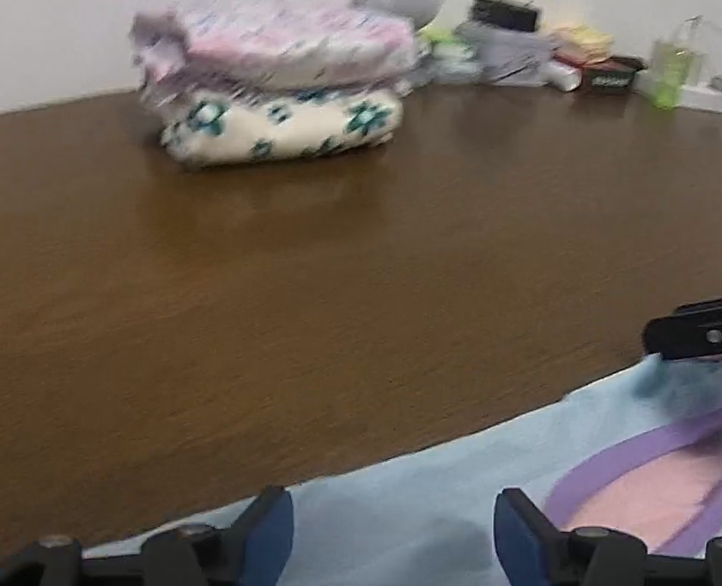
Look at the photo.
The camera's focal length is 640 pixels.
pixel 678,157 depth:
57 centimeters
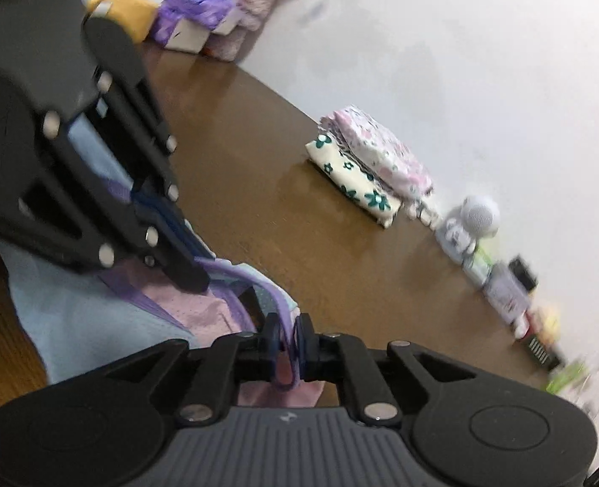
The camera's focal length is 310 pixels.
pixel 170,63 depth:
44 centimeters
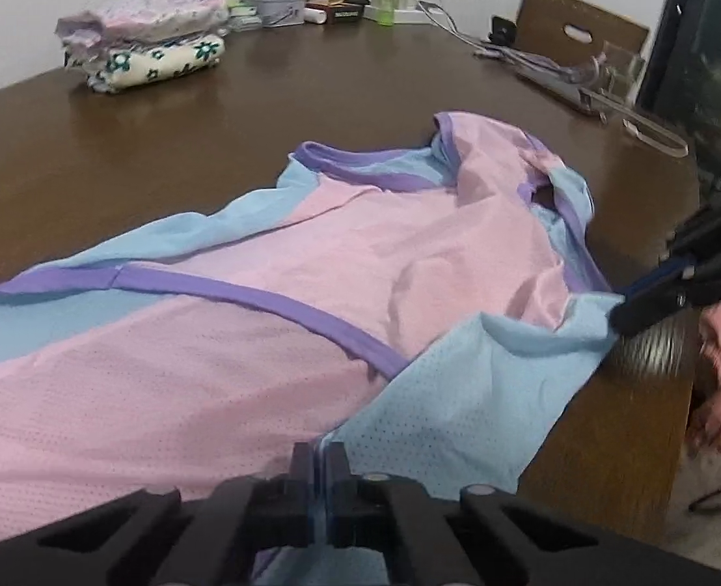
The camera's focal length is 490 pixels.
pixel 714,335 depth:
59 centimeters
